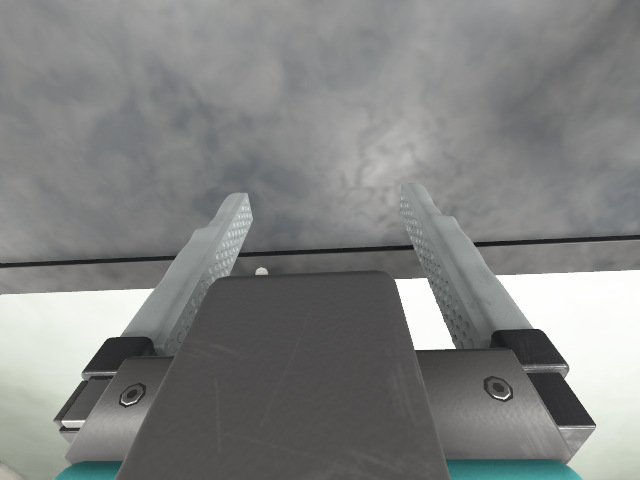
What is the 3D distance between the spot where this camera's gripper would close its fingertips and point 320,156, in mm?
194

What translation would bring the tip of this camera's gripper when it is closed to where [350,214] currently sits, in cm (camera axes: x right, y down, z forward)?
(3.6, -1.1, 21.9)

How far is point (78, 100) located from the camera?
0.322 meters

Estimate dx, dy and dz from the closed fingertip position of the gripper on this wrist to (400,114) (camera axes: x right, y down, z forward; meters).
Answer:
(0.082, -0.110, 0.154)

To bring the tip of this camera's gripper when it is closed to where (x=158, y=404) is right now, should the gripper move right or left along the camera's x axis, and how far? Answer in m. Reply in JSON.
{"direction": "left", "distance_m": 0.020}

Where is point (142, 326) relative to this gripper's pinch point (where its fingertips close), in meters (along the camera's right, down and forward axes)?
(-0.052, 0.045, -0.081)

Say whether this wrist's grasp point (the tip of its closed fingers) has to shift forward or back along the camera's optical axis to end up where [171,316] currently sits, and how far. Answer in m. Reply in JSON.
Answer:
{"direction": "back", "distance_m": 0.077}

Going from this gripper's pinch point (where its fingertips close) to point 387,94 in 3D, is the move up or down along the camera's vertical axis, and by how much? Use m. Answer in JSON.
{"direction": "up", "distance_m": 0.126}

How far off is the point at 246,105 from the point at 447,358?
1.060 ft

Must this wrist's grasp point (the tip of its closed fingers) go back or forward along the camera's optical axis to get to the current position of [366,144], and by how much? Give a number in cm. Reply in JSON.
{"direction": "forward", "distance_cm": 17.2}

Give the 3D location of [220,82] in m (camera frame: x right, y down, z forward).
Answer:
(-0.100, -0.158, 0.309)

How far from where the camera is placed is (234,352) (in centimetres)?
3.9

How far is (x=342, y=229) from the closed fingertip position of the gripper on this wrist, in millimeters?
232

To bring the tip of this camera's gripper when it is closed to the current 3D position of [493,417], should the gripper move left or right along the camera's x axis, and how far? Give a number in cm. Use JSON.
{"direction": "right", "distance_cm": 2.6}

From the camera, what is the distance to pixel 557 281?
1.547 metres

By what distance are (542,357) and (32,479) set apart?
15.659 ft

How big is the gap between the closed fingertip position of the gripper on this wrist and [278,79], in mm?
202

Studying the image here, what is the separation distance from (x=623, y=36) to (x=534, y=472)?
1.331ft

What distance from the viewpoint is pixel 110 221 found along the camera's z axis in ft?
1.313

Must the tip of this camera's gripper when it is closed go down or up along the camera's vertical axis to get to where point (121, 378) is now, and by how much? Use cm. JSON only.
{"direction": "down", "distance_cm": 4.8}
